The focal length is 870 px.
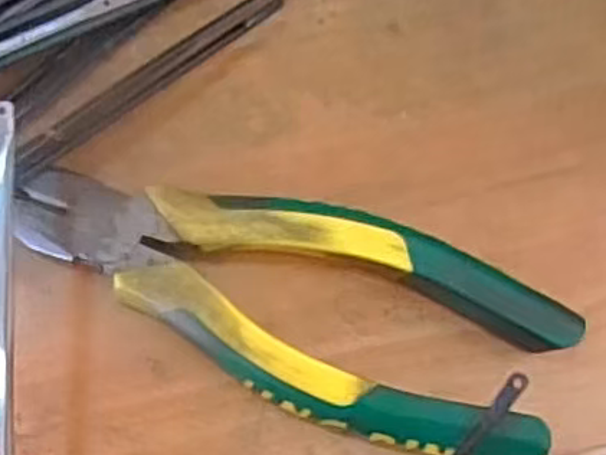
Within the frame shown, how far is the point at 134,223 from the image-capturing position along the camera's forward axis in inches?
8.55

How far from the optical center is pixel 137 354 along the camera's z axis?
22.2 centimetres

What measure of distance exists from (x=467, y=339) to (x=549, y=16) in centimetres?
9.8

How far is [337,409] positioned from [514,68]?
0.115 metres

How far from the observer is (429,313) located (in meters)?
0.244

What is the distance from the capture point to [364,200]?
0.811ft

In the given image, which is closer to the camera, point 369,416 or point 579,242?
point 369,416

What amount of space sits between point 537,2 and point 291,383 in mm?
137

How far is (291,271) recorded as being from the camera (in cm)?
23.8

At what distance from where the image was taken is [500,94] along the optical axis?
10.40 inches

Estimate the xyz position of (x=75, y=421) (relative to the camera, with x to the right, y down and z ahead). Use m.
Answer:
(-0.058, 0.050, 0.215)

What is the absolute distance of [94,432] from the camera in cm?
21.6

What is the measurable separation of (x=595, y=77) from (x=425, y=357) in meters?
0.097

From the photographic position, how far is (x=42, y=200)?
214 millimetres

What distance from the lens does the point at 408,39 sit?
0.861 feet

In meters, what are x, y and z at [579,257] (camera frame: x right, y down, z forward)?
(0.074, 0.009, 0.257)

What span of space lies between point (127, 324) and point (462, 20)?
0.429 feet

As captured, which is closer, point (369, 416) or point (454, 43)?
point (369, 416)

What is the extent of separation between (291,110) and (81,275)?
0.075 meters

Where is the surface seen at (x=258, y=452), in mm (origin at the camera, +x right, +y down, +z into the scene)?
(-12, 59, 225)
